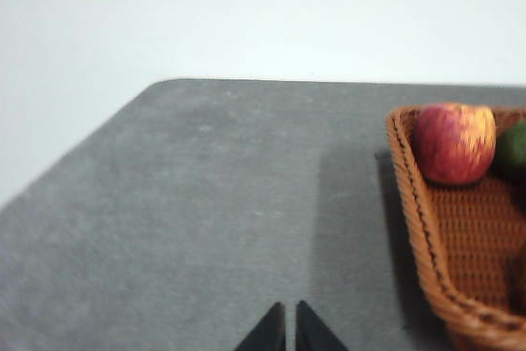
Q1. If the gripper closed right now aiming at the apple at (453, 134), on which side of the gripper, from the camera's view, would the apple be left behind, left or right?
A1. right

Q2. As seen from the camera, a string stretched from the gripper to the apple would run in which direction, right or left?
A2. right

